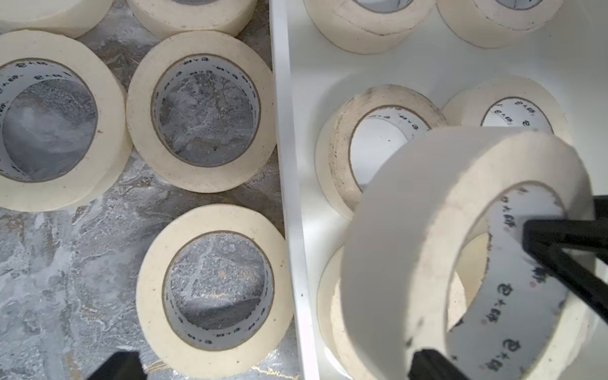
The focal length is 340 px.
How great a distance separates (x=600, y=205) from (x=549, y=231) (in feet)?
0.11

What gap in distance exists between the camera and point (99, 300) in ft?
0.82

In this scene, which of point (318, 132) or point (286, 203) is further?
point (318, 132)

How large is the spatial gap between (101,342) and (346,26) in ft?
0.99

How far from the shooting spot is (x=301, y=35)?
299 mm

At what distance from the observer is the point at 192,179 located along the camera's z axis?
9.43 inches

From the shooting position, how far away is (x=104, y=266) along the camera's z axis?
0.25 m

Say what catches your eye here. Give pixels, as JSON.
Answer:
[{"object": "held roll", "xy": [392, 236]}]

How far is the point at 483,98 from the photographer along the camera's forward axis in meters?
0.30

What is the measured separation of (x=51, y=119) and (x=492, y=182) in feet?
0.97

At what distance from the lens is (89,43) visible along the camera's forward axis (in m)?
0.26

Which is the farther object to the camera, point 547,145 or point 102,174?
point 102,174

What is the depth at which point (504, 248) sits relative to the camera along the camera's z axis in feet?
0.64

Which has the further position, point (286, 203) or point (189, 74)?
point (189, 74)

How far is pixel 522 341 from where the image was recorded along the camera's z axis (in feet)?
0.59

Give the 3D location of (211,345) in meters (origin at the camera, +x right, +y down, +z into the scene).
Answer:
(-0.069, 0.106, 0.245)

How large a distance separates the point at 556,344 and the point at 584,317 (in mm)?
22

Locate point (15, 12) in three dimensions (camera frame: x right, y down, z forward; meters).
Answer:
(-0.198, -0.114, 0.213)
